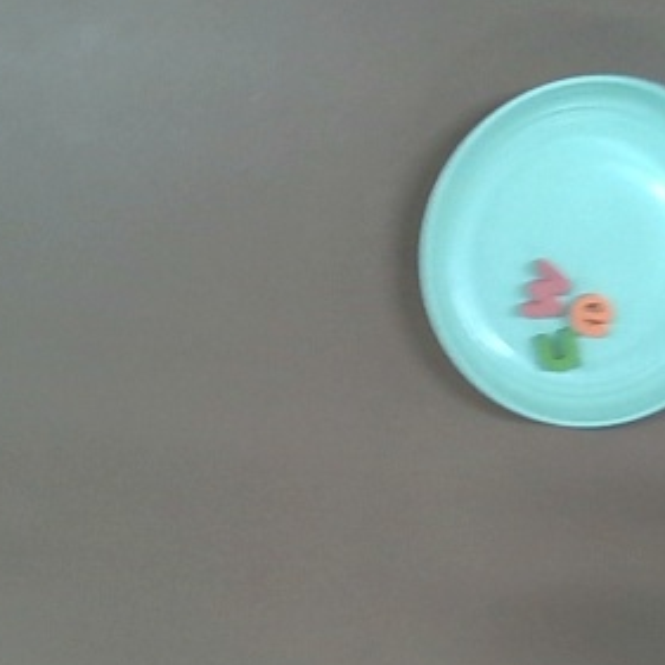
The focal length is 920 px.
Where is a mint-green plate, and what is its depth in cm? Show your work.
Position in the image: (604, 178)
Edge pixels: (592, 76), (592, 424)
Size in pixels = 424 − 76 = 348 px
True size ≈ 19.8 cm
Distance from the camera = focal length × true size / size in pixels = 920 × 19.8 / 348 = 52.3 cm
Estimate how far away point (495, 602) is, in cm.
61.2
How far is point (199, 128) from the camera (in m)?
0.527
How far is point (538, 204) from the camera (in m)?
0.539
